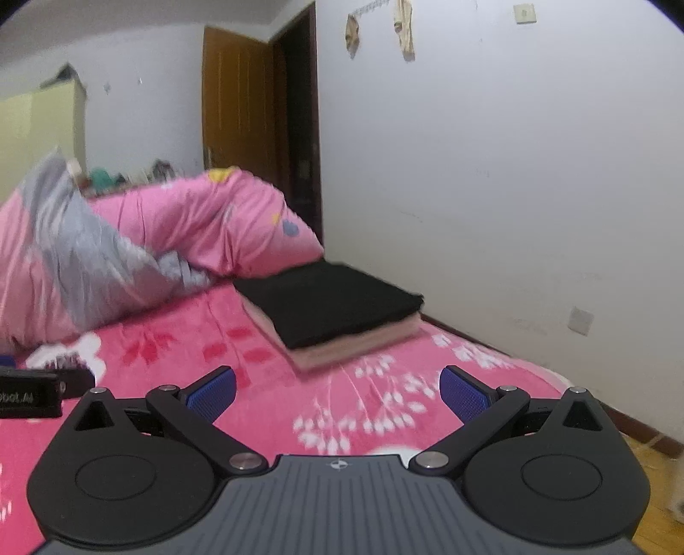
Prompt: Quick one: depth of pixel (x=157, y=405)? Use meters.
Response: 0.071 m

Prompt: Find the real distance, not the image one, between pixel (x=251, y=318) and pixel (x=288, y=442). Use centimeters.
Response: 32.5 cm

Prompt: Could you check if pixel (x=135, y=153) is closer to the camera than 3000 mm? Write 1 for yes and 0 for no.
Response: 1

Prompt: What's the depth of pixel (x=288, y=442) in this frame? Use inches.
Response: 12.0 in

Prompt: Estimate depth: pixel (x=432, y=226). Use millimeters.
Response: 1347 mm

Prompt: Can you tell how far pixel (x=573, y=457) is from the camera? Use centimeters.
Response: 4.7 cm

